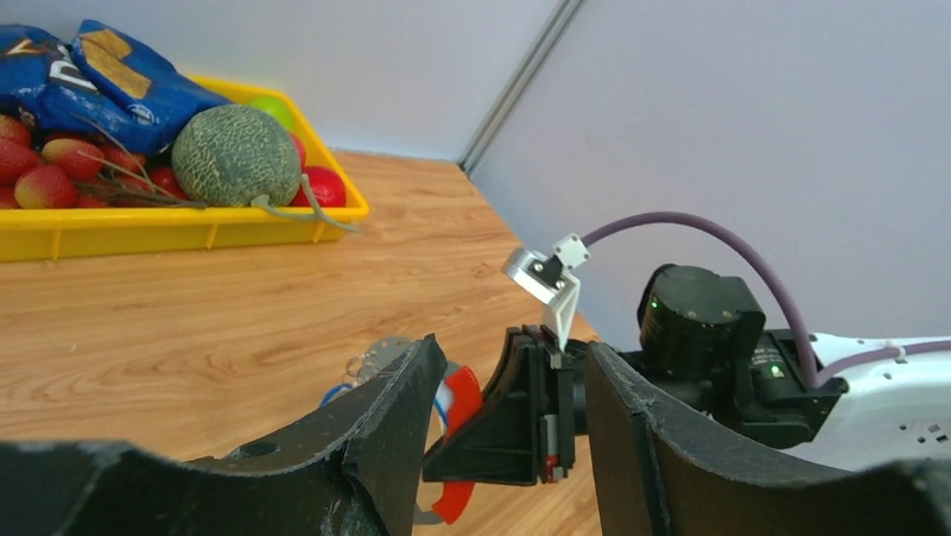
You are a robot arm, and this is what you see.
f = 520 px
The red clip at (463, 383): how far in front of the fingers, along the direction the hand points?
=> Approximately 9.1 centimeters
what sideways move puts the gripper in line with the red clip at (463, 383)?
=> Left by 3.2 centimeters
